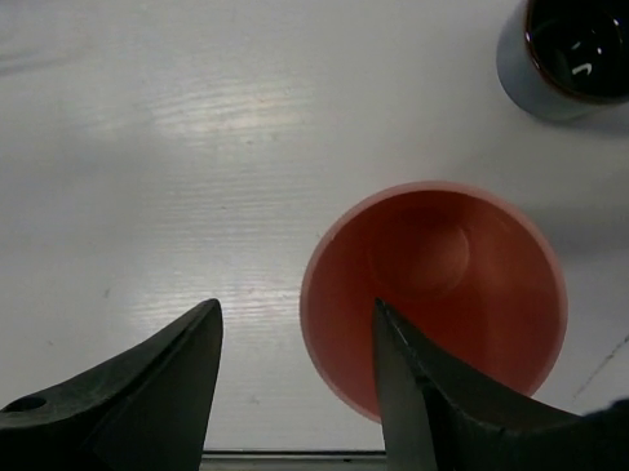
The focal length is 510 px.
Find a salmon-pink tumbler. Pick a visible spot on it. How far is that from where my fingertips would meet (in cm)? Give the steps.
Where the fingertips would meet: at (294, 315), depth: about 14.9 cm
Salmon-pink tumbler: at (447, 252), depth: about 27.3 cm
Forward = object depth - fingertip depth = 27.3 - 14.9 = 12.4 cm
Right of the fingertips: about 7.8 cm
Down from the fingertips: about -1.9 cm
Distance = sqrt(forward^2 + right^2 + down^2) = sqrt(12.4^2 + 7.8^2 + (-1.9)^2) = 14.8 cm
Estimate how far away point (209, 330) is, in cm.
13.4
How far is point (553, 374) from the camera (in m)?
0.29
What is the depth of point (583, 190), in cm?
27.4
